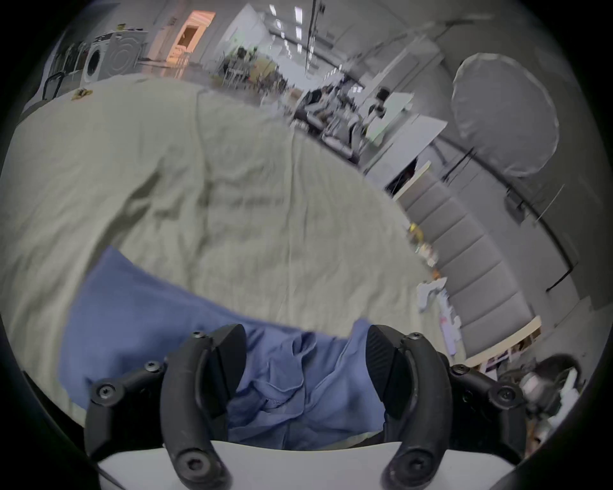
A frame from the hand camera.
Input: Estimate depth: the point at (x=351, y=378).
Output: The depth at the point at (x=351, y=378) is 185mm.
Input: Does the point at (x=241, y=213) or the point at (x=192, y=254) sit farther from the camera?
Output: Seen from the camera, of the point at (x=241, y=213) and the point at (x=192, y=254) the further one is the point at (x=241, y=213).
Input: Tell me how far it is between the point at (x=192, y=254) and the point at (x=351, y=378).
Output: The real-world distance between the point at (x=192, y=254) and the point at (x=351, y=378) is approximately 242mm.
